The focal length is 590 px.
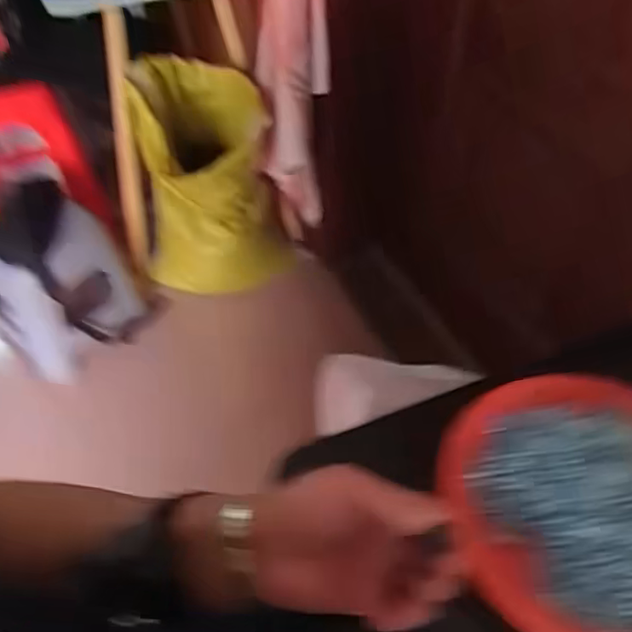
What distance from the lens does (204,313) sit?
5.113 ft

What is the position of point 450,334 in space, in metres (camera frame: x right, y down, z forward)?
(0.372, 0.051, 1.660)

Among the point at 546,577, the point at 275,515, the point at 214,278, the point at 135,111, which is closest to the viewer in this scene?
the point at 275,515

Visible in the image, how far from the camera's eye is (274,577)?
319 millimetres

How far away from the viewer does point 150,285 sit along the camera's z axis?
160.5 cm

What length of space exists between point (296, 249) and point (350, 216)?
17.9 cm

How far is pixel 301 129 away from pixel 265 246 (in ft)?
0.95

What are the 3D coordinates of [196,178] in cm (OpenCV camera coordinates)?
(-24.7, -28.4, 122.5)

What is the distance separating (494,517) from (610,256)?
1.14 metres

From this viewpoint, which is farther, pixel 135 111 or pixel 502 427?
pixel 135 111

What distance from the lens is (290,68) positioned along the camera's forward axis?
1.16m

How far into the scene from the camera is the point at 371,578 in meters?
0.32

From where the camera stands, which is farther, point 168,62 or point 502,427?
point 168,62

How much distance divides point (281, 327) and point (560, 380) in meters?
1.10

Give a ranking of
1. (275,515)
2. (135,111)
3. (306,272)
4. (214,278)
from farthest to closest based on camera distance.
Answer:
(306,272), (214,278), (135,111), (275,515)

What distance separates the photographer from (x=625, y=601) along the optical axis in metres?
0.35

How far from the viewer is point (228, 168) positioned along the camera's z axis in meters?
1.18

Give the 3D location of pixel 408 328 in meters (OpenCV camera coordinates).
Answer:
(0.252, 0.034, 1.632)

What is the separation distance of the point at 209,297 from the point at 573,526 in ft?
4.19

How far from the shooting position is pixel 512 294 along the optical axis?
5.071ft

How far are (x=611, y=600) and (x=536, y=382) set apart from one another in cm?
15.7

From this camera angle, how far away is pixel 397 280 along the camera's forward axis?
1.66 metres

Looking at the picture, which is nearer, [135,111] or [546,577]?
[546,577]
